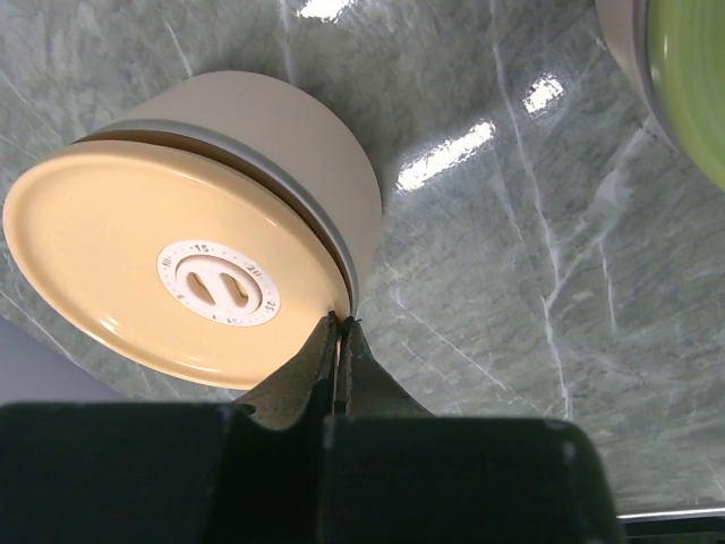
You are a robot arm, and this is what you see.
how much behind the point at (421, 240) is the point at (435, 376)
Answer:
about 0.063 m
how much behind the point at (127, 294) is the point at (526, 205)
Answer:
about 0.028 m
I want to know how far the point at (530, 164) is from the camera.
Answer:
about 0.175 m
